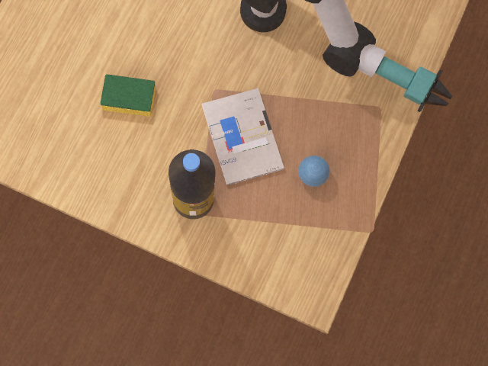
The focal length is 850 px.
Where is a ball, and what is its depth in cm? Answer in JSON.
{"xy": [313, 171], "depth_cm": 177.3}
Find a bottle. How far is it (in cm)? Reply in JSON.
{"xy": [192, 183], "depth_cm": 155.4}
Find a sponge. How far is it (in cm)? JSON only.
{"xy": [128, 95], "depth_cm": 182.1}
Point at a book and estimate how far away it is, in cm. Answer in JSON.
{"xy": [242, 136], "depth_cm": 183.8}
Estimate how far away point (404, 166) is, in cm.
252.1
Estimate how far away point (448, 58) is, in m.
2.609
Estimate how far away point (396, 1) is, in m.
1.946
